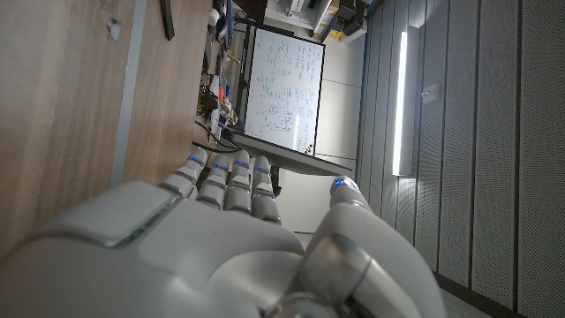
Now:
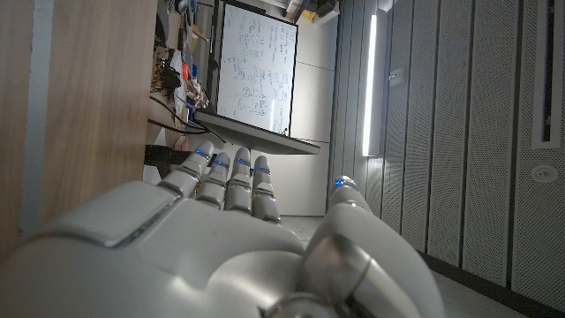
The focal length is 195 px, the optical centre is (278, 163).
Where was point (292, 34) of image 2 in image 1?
[319, 53]
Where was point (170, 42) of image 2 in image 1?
[211, 69]
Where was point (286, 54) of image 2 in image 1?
[313, 72]
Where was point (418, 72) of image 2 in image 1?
[456, 87]
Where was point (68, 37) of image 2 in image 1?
[145, 81]
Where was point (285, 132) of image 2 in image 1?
[310, 149]
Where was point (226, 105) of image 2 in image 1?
[253, 122]
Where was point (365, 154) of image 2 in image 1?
[395, 173]
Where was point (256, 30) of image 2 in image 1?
[284, 51]
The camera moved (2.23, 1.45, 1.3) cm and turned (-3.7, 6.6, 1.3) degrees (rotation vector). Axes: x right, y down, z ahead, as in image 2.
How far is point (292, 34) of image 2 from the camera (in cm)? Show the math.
Same point in image 1: (319, 53)
Lens distortion: small, but non-square pixels can throw off triangulation
Depth by eye ≈ 210.2 cm
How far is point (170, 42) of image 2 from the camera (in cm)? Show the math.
Same point in image 1: (211, 69)
Lens distortion: small, but non-square pixels can throw off triangulation
Depth by eye ≈ 71.1 cm
